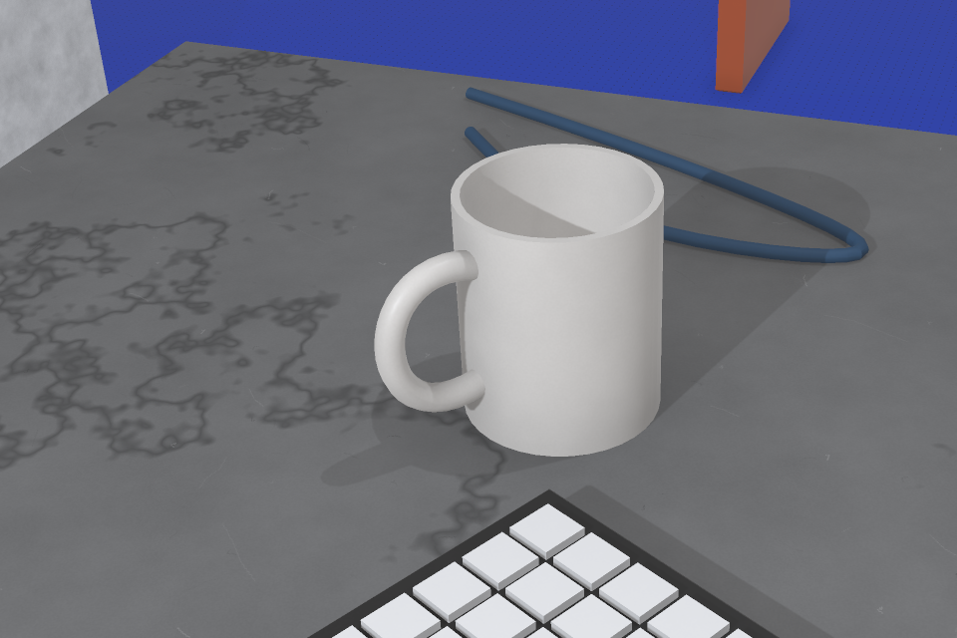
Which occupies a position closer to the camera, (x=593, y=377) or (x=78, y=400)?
(x=593, y=377)

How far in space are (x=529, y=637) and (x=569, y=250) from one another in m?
0.122

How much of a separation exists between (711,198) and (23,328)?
0.296m

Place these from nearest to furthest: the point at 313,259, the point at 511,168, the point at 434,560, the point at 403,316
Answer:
the point at 434,560 → the point at 403,316 → the point at 511,168 → the point at 313,259

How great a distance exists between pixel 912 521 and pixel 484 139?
0.311m

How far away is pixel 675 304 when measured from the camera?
59.2 cm

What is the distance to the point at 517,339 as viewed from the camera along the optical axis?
49.2cm

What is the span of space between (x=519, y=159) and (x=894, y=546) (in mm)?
180

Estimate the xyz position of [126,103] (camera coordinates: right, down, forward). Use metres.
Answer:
(-0.183, -0.112, 0.785)

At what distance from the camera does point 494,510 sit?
0.491m

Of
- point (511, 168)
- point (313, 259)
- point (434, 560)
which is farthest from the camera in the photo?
point (313, 259)

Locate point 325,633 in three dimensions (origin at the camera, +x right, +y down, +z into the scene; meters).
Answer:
(-0.043, 0.089, 0.428)

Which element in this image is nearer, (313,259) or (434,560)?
(434,560)

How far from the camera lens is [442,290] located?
610mm

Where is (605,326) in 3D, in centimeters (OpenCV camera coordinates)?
(4.1, 0.2, 48.9)

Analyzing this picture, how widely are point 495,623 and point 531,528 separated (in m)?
0.042

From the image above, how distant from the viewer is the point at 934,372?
545 mm

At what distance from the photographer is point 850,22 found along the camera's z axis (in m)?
3.098

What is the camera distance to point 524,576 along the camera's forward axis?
439 mm

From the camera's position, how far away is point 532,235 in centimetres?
54.4

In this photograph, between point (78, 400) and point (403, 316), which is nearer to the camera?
point (403, 316)

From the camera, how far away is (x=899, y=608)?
1.458 feet

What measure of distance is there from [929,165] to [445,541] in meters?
0.325
